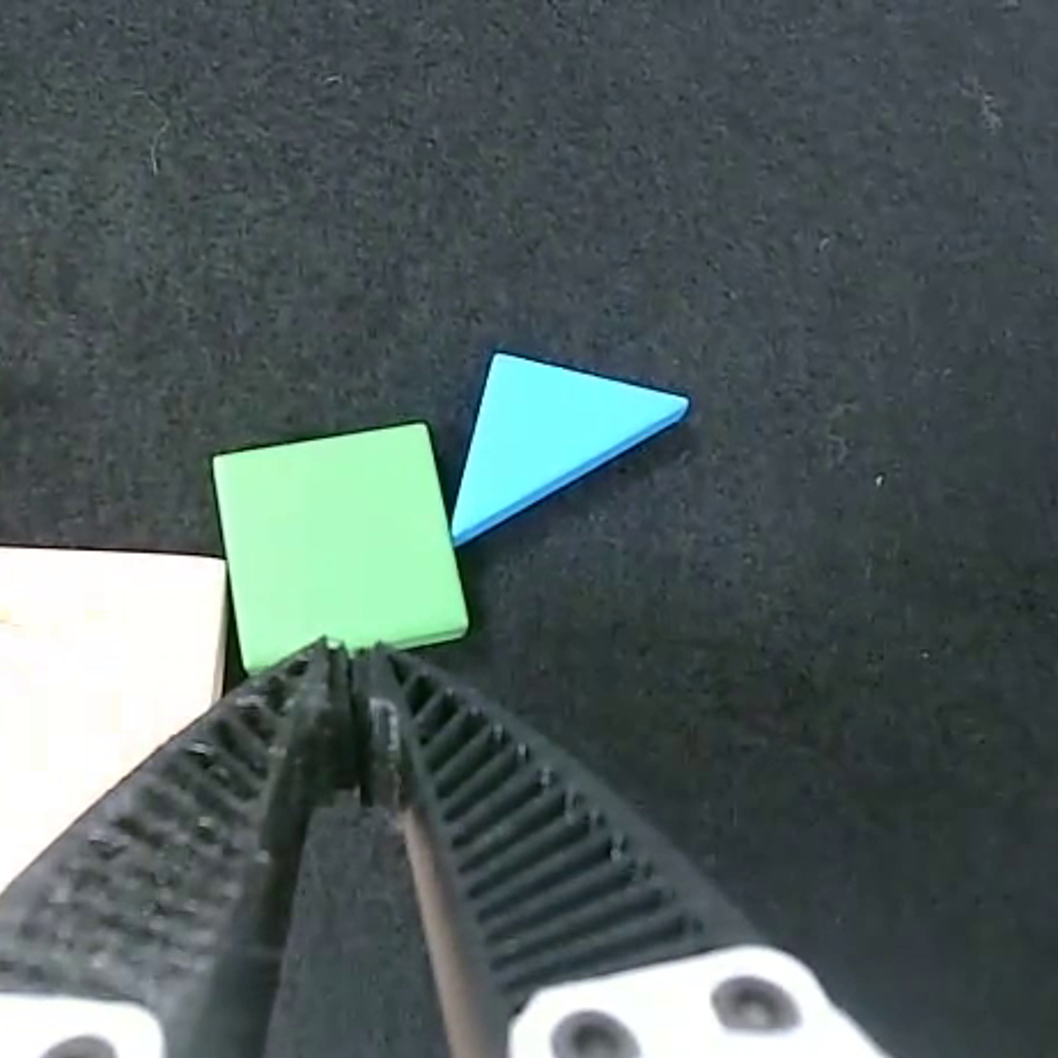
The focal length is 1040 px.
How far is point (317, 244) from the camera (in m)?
0.192
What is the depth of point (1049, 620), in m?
0.178
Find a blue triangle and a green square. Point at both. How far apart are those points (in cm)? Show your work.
Blue triangle: at (551, 423), depth ~ 17.5 cm
Green square: at (338, 540), depth ~ 16.6 cm
Offset across the image ~ 4.0 cm
Depth offset = 17.5 - 16.6 = 0.9 cm
Straight-line distance = sqrt(offset across the image**2 + depth offset**2) = sqrt(4.0**2 + 0.9**2) = 4.1 cm
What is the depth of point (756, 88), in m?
0.208
